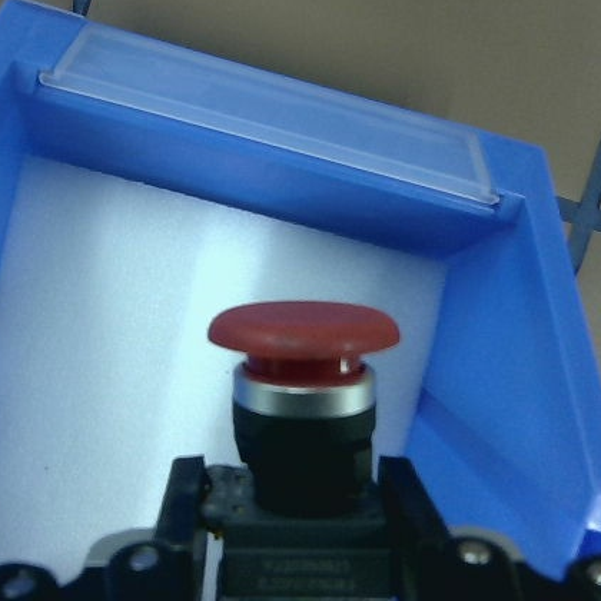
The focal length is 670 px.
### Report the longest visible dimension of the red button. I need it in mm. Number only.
38

